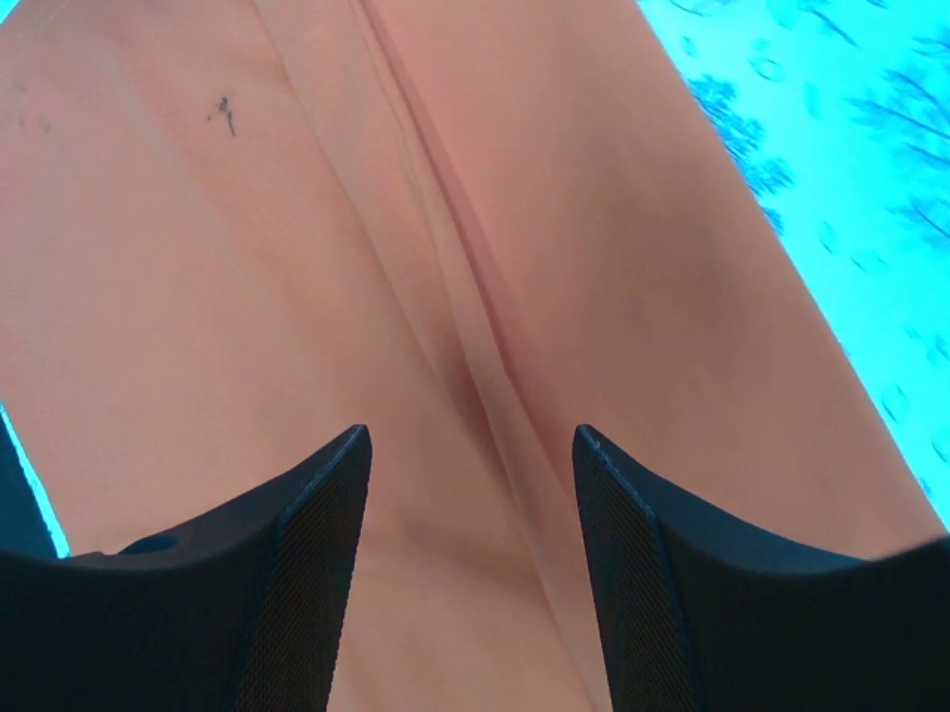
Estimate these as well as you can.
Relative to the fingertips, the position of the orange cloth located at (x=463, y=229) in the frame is higher.
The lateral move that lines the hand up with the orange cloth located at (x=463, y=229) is 0.3 cm left.
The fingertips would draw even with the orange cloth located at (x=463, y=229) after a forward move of 7.5 cm.
